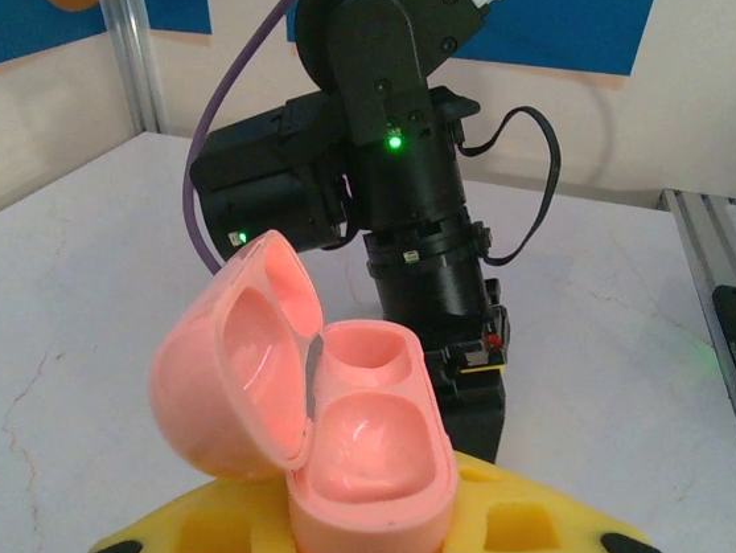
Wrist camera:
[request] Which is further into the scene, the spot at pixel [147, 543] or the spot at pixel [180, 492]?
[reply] The spot at pixel [180, 492]
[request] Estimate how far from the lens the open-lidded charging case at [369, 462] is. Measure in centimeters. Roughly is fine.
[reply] 7 centimeters
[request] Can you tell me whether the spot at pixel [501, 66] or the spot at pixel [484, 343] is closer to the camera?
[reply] The spot at pixel [484, 343]
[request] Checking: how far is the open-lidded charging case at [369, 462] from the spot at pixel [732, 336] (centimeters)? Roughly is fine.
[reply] 45 centimeters
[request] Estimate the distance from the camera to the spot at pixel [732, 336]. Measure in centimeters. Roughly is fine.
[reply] 41 centimeters
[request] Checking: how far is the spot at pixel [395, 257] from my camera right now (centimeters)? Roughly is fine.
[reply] 26 centimeters
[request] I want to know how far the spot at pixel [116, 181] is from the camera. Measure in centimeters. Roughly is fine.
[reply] 62 centimeters
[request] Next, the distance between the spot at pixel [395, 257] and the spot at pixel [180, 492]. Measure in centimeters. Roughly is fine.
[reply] 19 centimeters
